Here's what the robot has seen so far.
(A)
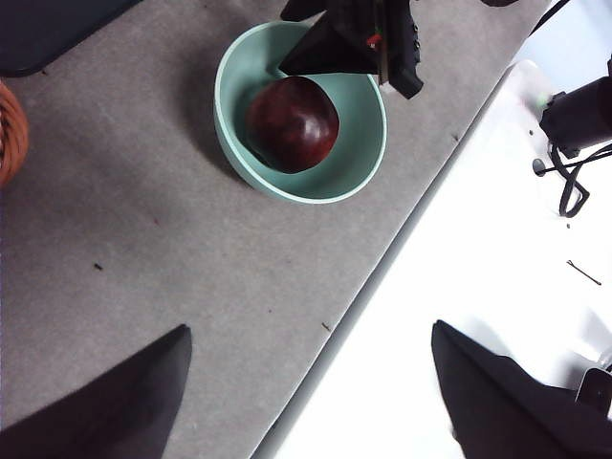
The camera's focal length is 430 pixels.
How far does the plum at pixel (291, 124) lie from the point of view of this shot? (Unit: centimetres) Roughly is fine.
~27 cm.
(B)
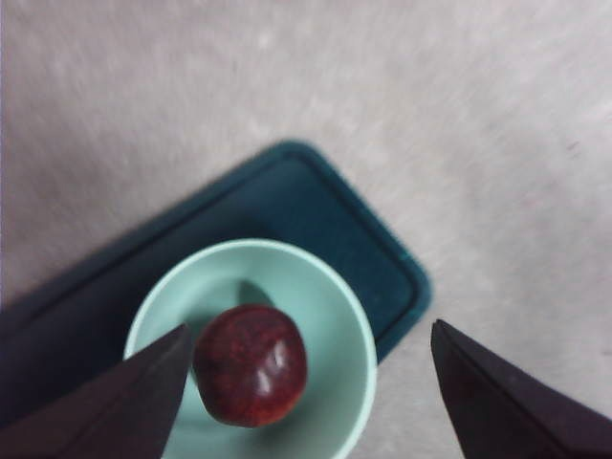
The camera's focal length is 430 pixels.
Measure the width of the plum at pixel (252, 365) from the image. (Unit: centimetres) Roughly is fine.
~6 cm.
